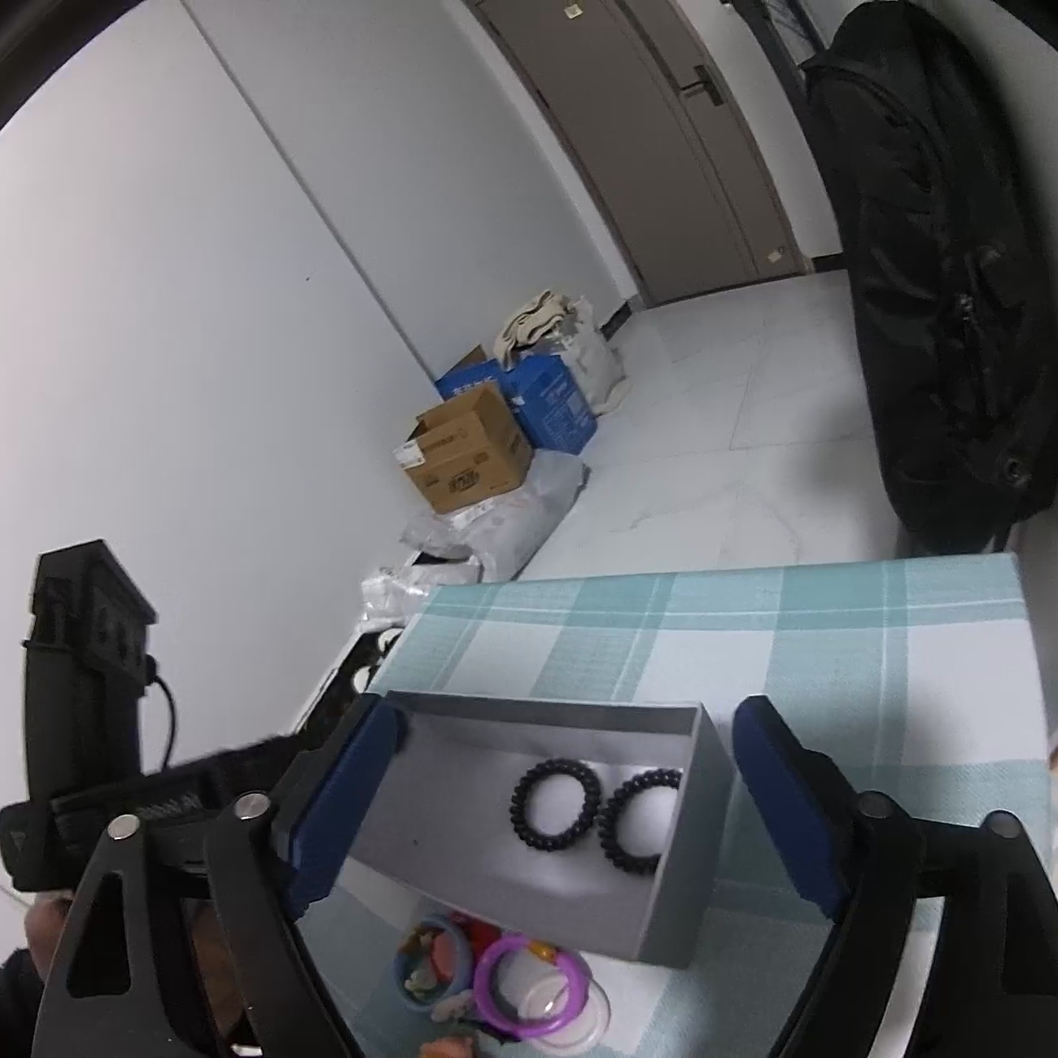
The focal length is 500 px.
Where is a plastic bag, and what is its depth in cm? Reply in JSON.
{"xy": [509, 526], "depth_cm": 112.7}
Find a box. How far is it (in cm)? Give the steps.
Location: (464, 453)
Endpoints: (412, 481), (517, 424)
Apparent size = sqrt((517 - 412)**2 + (481 - 424)**2) = 119 px
Physical size ~ 29.4 cm
Distance from the camera = focal length * physical size / apparent size = 500 * 29.4 / 119 = 123.5 cm
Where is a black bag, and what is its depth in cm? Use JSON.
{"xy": [957, 336], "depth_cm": 21.9}
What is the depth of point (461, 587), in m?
0.43
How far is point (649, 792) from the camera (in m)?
0.22
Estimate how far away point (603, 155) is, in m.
1.75
